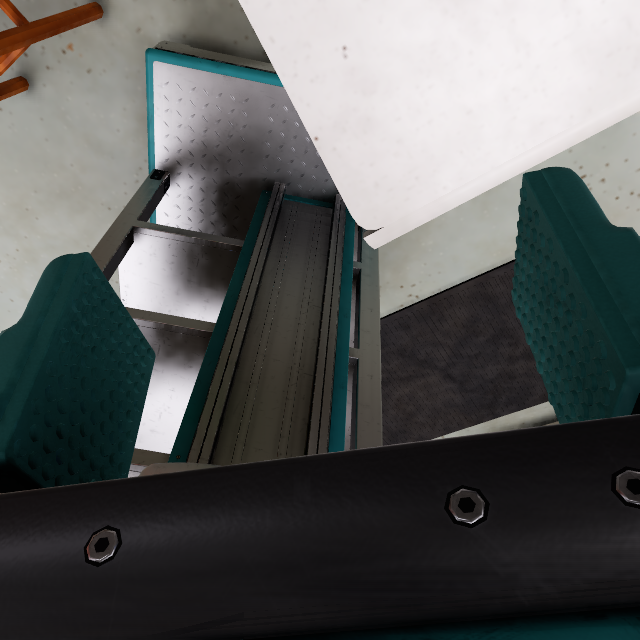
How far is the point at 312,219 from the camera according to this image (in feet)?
3.92

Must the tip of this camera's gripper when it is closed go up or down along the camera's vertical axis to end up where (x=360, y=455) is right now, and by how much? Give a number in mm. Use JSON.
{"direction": "down", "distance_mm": 27}

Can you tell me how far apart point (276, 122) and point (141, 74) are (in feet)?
1.19

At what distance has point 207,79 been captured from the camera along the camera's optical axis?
3.672 feet

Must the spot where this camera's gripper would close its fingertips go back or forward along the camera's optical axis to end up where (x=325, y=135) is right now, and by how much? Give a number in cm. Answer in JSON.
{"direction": "forward", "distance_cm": 39.6}

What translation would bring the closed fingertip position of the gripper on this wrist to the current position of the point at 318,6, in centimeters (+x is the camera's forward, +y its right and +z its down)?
(32.7, 0.1, -25.3)

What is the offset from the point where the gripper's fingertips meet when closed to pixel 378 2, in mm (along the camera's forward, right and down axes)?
(322, 50, -253)

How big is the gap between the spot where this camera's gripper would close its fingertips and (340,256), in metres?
0.91

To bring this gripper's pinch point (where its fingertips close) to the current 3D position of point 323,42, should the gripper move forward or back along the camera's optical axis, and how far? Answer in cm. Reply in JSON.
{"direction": "forward", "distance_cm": 34.4}

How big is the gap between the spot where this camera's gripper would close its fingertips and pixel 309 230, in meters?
1.04

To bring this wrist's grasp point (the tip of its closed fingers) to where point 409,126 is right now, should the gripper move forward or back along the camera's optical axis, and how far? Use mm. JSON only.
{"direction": "forward", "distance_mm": 385}

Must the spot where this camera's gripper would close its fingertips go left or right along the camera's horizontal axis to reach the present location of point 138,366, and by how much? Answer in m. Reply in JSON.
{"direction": "left", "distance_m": 0.044}

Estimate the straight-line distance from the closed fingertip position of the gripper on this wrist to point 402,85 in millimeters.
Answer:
421

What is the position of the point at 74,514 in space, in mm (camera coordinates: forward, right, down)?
(69, -31, 25)

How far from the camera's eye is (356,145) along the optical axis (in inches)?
20.90

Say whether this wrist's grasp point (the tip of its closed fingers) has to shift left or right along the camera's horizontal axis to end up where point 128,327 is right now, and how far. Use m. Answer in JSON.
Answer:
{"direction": "left", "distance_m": 0.046}

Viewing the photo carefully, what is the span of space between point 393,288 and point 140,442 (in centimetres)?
83.6

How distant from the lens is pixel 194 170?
1248mm

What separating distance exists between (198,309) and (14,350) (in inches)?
43.13

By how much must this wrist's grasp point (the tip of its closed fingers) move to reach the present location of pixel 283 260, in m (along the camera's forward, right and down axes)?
(0.919, -0.068, -0.104)
